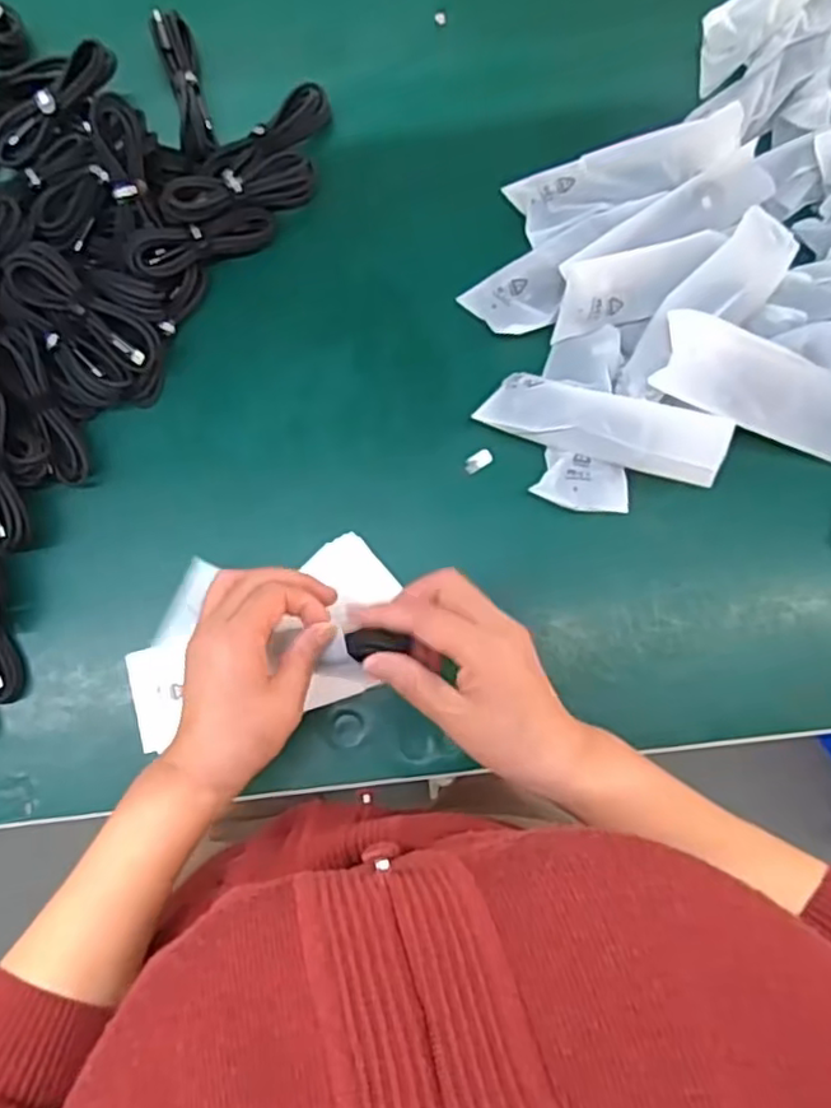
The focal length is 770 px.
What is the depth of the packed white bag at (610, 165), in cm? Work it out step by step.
Edges: (518, 211), (743, 115)
Real size ≈ 17.1 cm
Size in pixels = √((743 - 518)² + (211 - 115)²) = 245 px
Distance = focal length · real size / size in pixels = 770 · 17.1 / 245 = 53.7 cm
